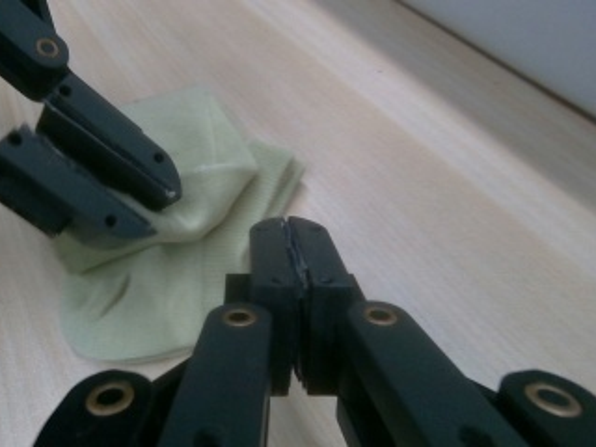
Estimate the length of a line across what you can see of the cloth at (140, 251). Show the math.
Real size ≈ 10.5 cm
Edge pixels: (75, 350), (229, 120)
Size in pixels = √((229 − 75)² + (350 − 120)²) = 277 px
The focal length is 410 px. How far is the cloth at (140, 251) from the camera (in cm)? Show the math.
Depth = focal length × real size ÷ size in pixels = 410 × 10.5 ÷ 277 = 15.5 cm
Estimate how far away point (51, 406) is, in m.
0.130
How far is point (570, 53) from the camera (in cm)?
14.2
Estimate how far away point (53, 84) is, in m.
0.107
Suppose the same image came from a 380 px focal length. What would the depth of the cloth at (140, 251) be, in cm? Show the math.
Depth = focal length × real size ÷ size in pixels = 380 × 10.5 ÷ 277 = 14.4 cm
